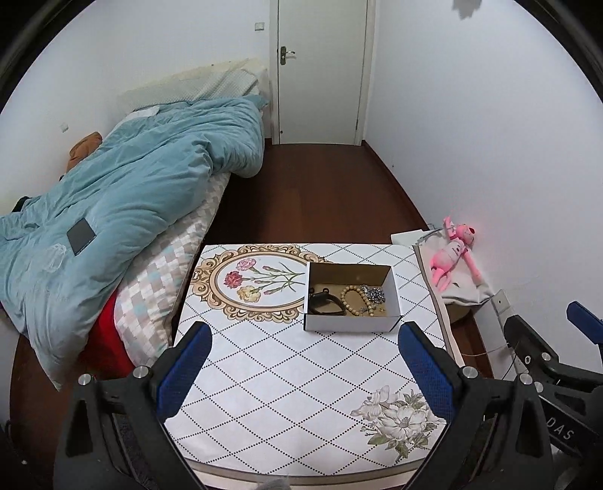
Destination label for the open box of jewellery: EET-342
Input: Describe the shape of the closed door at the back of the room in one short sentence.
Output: The door is a tall rectangle.
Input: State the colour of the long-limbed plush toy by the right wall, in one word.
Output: Pink
Input: Which is nearer to the camera, would you say: the table located at [285, 395] or the box located at [351, 297]?
Output: the table
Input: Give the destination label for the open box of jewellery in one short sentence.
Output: The destination label is EET-342.
Input: Out of pixel [376, 154] and pixel [431, 114], which one is the farther away?
Output: pixel [376, 154]
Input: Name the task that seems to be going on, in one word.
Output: Sorting
